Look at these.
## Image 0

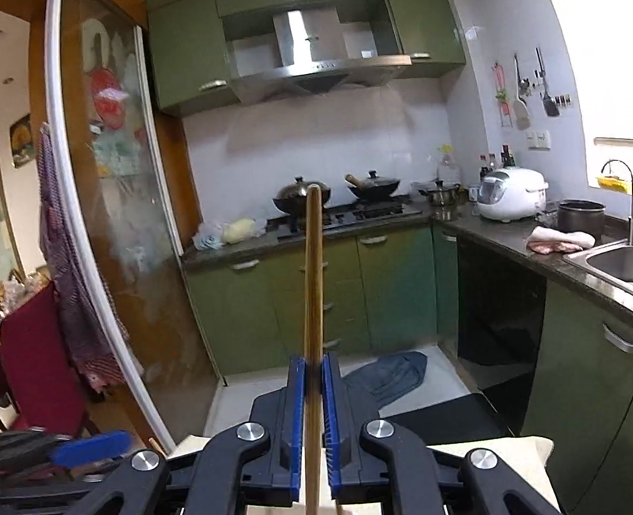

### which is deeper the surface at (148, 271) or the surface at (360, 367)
the surface at (360, 367)

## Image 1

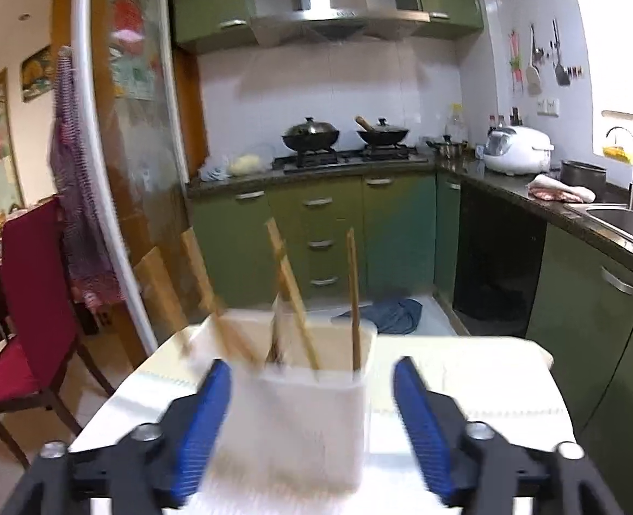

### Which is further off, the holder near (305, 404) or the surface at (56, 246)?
the surface at (56, 246)

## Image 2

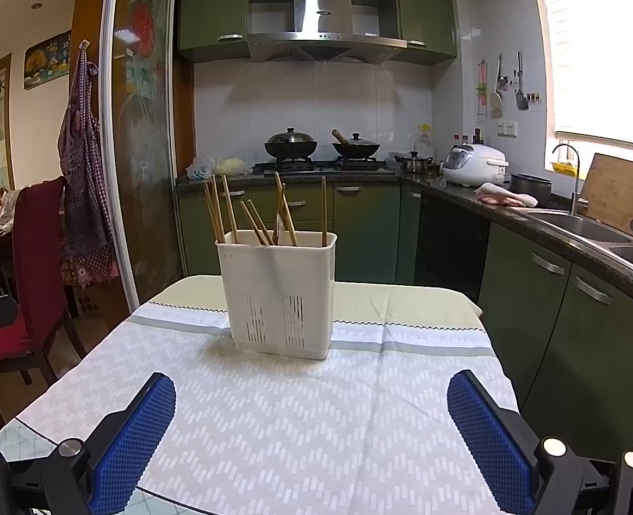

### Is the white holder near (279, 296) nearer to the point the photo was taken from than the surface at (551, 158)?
yes

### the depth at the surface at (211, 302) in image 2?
59 cm

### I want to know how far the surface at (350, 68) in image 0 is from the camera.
151 cm

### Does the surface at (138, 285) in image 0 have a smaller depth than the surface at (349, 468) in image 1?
no

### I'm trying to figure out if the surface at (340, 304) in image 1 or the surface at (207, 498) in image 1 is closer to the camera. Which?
the surface at (207, 498) in image 1

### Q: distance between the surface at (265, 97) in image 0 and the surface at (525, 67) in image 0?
145 cm

